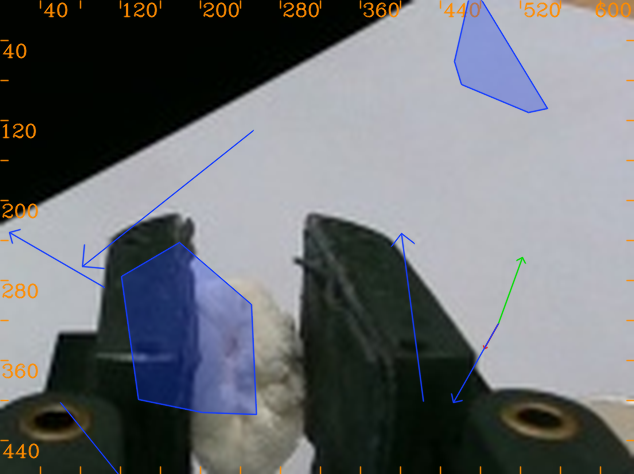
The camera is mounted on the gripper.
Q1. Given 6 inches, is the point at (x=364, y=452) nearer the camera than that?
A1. Yes.

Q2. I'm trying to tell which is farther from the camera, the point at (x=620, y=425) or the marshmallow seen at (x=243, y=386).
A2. The point at (x=620, y=425).

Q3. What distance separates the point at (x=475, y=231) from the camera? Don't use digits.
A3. Sixteen inches.

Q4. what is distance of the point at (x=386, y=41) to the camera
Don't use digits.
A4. Twenty-three inches.

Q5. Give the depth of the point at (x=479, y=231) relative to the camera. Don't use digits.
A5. Sixteen inches.

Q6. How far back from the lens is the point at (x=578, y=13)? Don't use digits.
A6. Twenty-one inches.

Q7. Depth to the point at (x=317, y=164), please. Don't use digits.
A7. Nineteen inches.

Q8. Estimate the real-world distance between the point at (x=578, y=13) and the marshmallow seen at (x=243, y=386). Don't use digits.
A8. Twenty inches.

